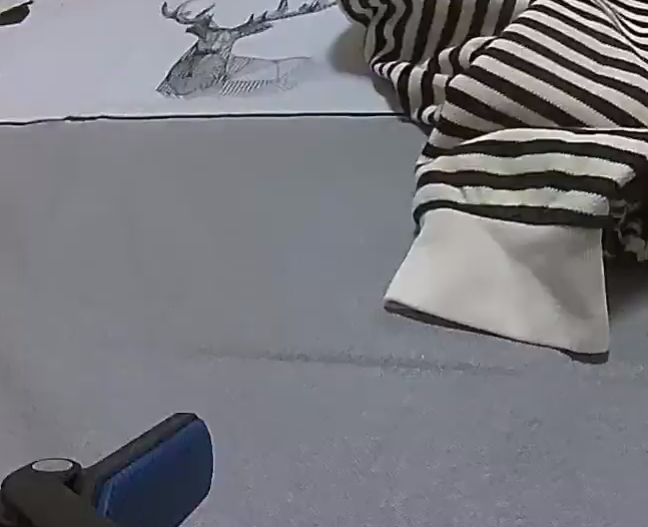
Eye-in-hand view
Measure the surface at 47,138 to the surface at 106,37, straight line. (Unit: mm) 173
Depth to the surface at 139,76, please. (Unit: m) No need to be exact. 0.55
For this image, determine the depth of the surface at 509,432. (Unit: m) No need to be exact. 0.27
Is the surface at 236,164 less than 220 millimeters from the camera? no
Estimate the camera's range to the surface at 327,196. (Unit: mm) 396
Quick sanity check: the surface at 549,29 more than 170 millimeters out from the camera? yes
